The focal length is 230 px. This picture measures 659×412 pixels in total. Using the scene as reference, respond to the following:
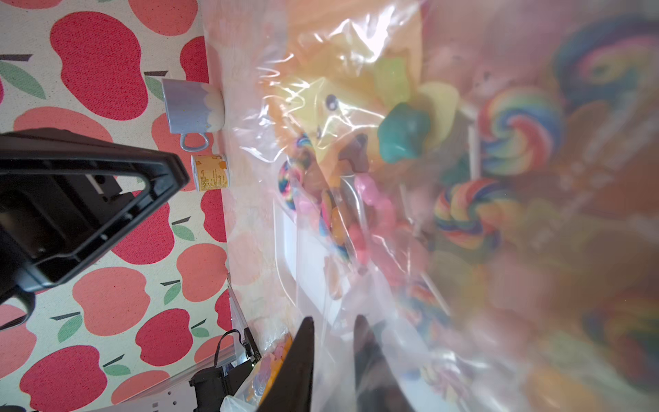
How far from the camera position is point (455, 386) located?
0.396 ft

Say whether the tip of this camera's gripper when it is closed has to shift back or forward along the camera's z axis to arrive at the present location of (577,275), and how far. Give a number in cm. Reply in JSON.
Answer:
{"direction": "back", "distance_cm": 2.1}

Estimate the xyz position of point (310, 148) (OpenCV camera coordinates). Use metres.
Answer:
(-0.016, -0.039, 0.188)

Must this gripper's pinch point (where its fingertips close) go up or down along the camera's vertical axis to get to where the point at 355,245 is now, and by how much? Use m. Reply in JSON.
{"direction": "up", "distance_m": 0.020}

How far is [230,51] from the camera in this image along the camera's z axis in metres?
0.364

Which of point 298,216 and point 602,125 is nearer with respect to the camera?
point 602,125

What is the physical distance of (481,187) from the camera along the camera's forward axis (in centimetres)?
9.2

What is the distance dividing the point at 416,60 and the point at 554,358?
0.120 m

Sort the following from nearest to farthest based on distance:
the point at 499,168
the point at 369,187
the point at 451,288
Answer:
1. the point at 499,168
2. the point at 451,288
3. the point at 369,187

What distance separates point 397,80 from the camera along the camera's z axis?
0.108 metres

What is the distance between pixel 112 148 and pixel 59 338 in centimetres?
79.3

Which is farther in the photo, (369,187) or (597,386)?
(369,187)

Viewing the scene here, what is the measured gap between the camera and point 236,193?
0.461 metres

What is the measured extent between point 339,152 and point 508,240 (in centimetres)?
10.1

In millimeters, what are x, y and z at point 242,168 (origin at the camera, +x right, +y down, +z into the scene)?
(-156, -50, 405)

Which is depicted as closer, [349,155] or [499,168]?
[499,168]

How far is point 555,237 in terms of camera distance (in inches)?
3.01

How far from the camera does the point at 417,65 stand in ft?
0.325

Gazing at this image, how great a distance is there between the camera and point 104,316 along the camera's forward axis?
1.912ft

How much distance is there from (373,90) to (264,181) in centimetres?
23.1

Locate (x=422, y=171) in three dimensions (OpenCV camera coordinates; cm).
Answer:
(4.3, -1.2, 10.7)

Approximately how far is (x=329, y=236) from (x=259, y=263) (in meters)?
0.257

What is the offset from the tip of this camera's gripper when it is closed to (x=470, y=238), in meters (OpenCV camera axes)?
(0.057, -0.035, 0.001)

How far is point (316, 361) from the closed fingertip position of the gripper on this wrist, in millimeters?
205

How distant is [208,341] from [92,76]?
2.453ft

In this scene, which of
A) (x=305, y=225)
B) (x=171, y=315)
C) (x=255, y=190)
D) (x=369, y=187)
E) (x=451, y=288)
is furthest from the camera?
(x=171, y=315)

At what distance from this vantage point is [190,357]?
0.751 meters
